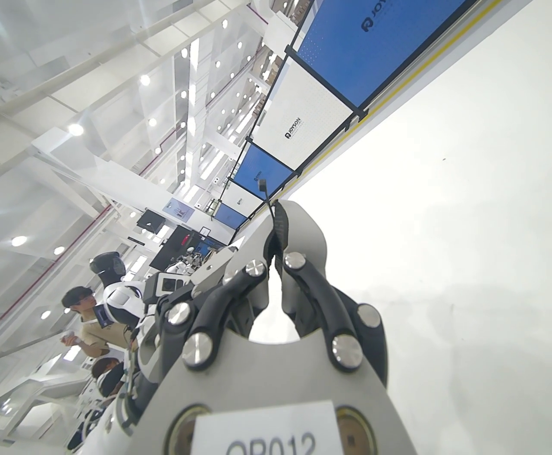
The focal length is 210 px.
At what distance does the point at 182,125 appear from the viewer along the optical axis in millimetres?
6752

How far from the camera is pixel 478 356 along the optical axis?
13.0 centimetres

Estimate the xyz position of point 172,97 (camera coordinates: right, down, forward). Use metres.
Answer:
(-3.389, -3.781, 6.109)

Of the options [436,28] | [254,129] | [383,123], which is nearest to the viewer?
[383,123]

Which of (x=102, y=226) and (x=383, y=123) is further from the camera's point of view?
(x=102, y=226)

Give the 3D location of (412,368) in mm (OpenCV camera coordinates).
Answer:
(108, 124, 157)

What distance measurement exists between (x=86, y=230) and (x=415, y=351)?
799.7 centimetres

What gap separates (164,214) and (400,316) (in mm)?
6079

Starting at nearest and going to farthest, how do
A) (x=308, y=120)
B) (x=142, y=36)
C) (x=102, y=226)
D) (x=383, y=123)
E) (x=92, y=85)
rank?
(x=383, y=123)
(x=308, y=120)
(x=92, y=85)
(x=142, y=36)
(x=102, y=226)

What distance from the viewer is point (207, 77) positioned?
6.511 m

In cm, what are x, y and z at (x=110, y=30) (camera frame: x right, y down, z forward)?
(-394.7, -431.2, 443.5)

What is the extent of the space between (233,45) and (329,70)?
6.942 metres

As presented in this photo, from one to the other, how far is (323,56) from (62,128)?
562.2 cm

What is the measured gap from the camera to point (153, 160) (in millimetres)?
6448

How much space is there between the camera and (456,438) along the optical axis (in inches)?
4.61

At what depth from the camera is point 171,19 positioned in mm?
5167

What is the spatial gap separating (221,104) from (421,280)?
805.4 cm

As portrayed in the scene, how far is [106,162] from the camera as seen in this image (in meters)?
4.856

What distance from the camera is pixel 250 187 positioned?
164.33 inches

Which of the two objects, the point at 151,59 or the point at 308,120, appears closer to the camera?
the point at 308,120

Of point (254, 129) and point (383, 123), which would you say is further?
point (254, 129)

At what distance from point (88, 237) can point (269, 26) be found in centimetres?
878.8

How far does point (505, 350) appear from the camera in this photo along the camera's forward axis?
0.122 meters
